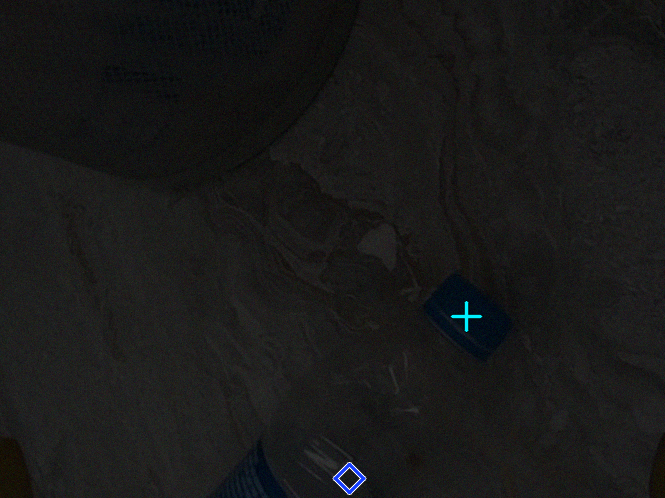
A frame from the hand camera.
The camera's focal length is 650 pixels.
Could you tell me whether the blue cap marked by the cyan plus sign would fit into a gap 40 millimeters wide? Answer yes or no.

yes

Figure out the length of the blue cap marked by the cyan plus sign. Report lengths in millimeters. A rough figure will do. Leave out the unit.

30

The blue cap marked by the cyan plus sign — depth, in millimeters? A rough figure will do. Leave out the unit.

228

